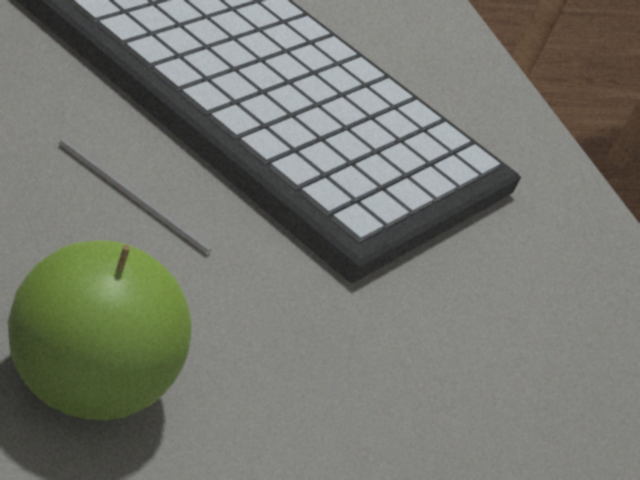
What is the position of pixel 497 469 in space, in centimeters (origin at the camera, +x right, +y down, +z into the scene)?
(6.9, 8.9, 54.6)

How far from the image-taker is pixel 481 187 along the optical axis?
0.66 metres

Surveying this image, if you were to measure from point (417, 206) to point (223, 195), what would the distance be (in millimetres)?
87

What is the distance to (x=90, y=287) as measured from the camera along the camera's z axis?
465mm

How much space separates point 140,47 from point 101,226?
4.46 inches

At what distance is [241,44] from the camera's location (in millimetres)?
686

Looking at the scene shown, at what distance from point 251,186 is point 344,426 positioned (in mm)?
130

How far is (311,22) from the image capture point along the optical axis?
721 millimetres

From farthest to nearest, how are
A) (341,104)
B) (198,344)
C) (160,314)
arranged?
1. (341,104)
2. (198,344)
3. (160,314)

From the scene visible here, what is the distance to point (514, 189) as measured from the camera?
689 millimetres

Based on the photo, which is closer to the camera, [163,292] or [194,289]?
[163,292]

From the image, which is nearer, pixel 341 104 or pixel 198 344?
pixel 198 344

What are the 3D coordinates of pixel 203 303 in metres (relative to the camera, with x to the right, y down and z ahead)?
(-0.046, 0.025, 0.562)

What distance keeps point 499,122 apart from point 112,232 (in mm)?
250

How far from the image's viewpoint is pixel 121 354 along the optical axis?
46.3 cm

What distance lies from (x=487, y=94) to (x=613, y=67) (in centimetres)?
153.0

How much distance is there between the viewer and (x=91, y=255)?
477 mm

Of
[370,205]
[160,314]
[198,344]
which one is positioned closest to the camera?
[160,314]

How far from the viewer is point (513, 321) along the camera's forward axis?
0.62 metres

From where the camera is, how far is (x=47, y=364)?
0.47 meters

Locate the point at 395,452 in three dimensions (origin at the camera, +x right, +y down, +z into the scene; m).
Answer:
(0.029, 0.080, 0.535)

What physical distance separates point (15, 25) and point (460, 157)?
21.9cm
